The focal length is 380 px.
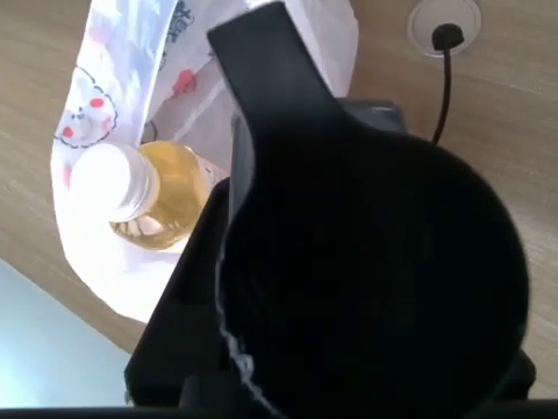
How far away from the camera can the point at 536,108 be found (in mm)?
301

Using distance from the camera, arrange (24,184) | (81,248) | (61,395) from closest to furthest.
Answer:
(81,248), (24,184), (61,395)

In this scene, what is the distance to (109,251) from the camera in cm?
29.4

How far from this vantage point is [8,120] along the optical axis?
0.438 meters

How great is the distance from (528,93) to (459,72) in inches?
2.12

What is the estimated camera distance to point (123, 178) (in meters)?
0.184

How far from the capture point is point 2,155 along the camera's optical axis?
0.431m

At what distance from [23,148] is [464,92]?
460mm

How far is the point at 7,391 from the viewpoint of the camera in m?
1.164

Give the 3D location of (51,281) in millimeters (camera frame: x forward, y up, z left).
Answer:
(383, -74, 235)

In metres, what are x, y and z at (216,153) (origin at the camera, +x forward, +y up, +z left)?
(0.358, 0.053, 0.059)

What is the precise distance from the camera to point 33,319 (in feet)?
3.913

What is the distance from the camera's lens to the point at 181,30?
1.042ft

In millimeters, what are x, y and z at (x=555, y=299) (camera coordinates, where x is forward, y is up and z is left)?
(275, -64, -196)

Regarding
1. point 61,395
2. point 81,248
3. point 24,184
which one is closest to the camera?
point 81,248

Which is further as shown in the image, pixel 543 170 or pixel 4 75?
pixel 4 75

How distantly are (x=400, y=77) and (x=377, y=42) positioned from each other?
41mm

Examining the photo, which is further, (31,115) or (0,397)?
(0,397)

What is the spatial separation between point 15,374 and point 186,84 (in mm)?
1271

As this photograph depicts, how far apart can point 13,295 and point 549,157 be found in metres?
1.472

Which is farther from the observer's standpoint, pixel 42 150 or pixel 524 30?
pixel 42 150

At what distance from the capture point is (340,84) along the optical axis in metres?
0.326

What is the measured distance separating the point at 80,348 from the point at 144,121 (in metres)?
1.063
